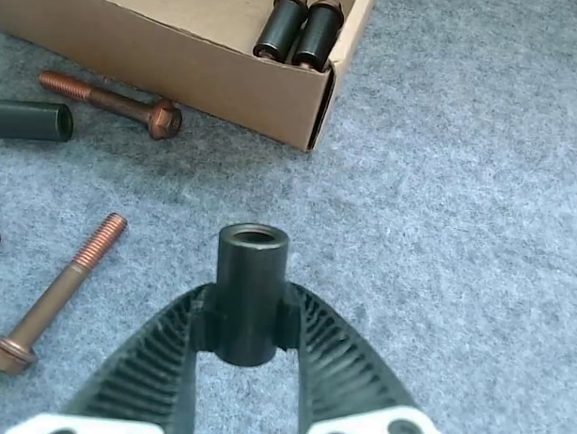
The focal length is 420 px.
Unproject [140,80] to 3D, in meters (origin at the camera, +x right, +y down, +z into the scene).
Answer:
(-0.075, -0.069, 0.217)

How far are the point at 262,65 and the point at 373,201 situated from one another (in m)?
0.09

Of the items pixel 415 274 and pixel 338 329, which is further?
pixel 415 274

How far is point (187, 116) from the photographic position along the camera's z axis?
0.755 feet

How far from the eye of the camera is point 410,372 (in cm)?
18.9

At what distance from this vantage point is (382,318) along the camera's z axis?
0.20 meters

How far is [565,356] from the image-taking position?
0.20 meters

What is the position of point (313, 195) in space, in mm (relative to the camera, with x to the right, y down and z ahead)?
(13, -11, 218)

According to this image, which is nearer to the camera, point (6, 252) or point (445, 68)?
point (6, 252)

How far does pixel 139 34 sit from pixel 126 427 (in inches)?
6.30

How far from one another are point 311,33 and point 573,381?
21.2 centimetres

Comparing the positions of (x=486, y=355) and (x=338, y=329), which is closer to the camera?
(x=338, y=329)

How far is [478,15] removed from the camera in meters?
0.27

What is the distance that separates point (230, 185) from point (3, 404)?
5.31 inches

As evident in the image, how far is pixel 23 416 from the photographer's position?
17.5 centimetres

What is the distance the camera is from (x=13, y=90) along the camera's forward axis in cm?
23.1

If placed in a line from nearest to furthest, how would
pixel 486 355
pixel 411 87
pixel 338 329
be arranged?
pixel 338 329, pixel 486 355, pixel 411 87

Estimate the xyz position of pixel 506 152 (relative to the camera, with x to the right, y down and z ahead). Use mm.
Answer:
(121, -36, 235)

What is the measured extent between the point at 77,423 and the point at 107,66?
18.9 cm

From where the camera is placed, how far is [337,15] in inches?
9.20

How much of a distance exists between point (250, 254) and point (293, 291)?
0.02m

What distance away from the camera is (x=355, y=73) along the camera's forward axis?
24.8 cm

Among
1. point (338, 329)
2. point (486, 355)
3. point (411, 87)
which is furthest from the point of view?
point (411, 87)
